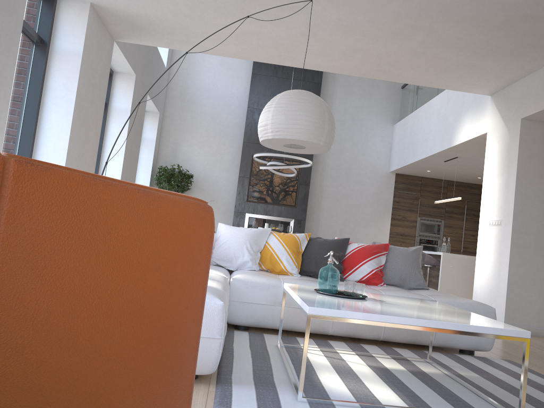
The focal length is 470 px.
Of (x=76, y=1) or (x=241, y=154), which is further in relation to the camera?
(x=241, y=154)

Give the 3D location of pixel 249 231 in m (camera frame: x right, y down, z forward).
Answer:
(-0.21, 0.26, 4.39)

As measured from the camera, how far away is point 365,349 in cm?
347

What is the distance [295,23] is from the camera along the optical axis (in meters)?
4.93

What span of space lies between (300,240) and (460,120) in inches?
162

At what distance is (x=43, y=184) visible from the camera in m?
0.58

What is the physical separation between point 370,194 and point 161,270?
9818 mm

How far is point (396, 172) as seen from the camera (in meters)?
10.2

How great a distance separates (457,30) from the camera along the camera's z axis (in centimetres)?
465

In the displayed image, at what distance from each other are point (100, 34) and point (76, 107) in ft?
3.46

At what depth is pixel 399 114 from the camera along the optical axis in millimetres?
10438

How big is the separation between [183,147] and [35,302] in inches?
381

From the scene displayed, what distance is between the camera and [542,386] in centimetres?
301

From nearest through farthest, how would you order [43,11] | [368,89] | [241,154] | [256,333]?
[256,333] < [43,11] < [241,154] < [368,89]

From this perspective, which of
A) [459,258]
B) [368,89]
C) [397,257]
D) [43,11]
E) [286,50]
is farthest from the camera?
[368,89]

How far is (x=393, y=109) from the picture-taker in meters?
10.4

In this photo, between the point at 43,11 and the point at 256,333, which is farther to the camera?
the point at 43,11

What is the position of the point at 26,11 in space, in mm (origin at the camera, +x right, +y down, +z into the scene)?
(-2406, -1885, 4624)

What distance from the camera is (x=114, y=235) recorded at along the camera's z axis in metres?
0.67

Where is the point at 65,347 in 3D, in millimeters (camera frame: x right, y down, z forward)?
(-266, 184, 606)

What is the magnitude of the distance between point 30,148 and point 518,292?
5570 mm

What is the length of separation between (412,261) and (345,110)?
6.44 metres

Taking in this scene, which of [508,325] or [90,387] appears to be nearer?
[90,387]
